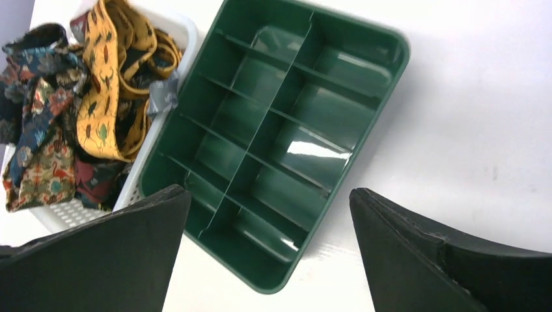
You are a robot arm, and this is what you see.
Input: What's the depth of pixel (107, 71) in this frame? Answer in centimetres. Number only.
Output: 35.2
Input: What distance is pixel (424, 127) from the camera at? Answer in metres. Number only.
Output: 0.337
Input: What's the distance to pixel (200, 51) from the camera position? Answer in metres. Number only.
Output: 0.350
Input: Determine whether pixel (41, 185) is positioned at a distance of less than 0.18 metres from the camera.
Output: Nope
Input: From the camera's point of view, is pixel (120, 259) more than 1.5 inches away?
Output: Yep
